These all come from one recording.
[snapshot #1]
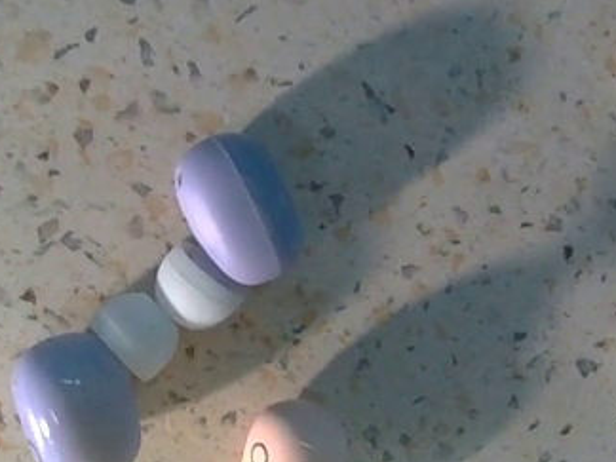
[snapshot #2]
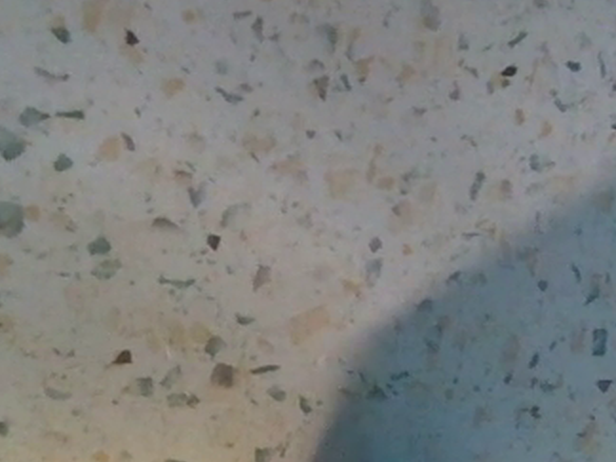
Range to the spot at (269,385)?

3.5 inches

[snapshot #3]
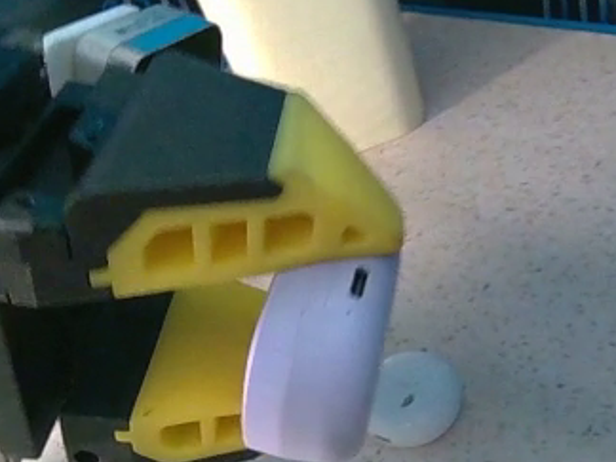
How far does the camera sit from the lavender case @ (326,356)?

6.0 inches

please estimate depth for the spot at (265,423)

6.2 inches

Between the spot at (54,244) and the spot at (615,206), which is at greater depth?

the spot at (615,206)

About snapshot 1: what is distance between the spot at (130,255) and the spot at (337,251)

1.2 inches

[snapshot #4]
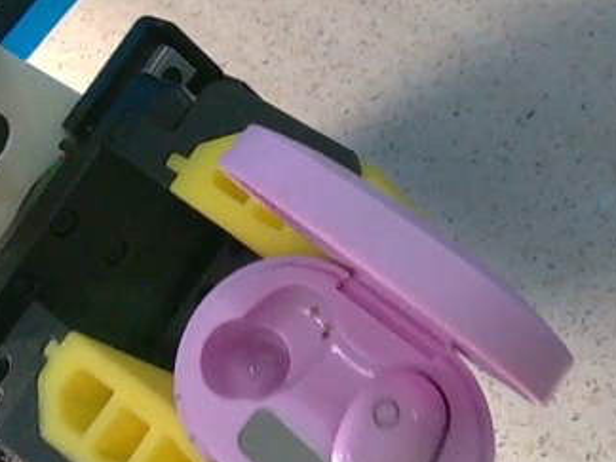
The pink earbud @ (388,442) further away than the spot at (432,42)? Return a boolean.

false

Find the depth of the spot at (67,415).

5.6 inches

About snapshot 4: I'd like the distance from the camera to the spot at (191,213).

7.0 inches

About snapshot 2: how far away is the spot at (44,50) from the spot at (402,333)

2.1 inches

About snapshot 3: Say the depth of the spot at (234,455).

7.3 inches

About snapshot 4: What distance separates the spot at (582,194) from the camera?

13.9 inches

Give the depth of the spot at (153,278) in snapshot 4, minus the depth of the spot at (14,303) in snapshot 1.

2.8 inches

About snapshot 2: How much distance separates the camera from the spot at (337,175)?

3.4 inches

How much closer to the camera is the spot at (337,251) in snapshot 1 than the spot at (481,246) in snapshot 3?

12.4 inches

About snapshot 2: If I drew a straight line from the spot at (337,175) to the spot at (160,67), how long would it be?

0.9 inches

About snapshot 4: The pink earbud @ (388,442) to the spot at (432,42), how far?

13.9 inches

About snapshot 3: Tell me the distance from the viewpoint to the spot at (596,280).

15.0 inches

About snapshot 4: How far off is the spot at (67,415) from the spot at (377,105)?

12.7 inches

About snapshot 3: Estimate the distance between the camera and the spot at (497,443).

12.9 inches

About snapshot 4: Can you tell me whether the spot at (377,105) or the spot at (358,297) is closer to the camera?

the spot at (358,297)

